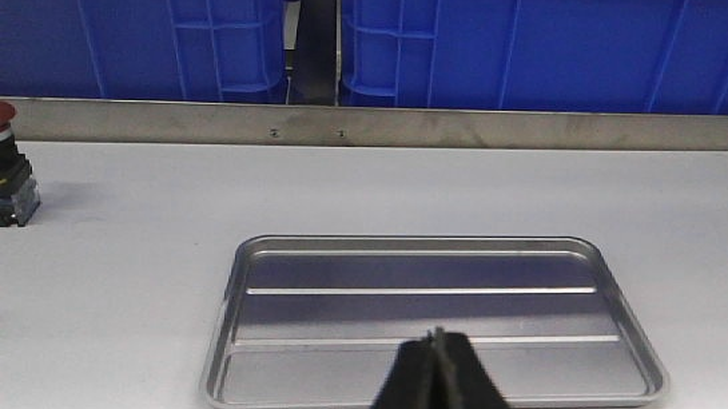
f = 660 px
> Find: distance between gripper tips and the metal tray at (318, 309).
around 28.1 centimetres
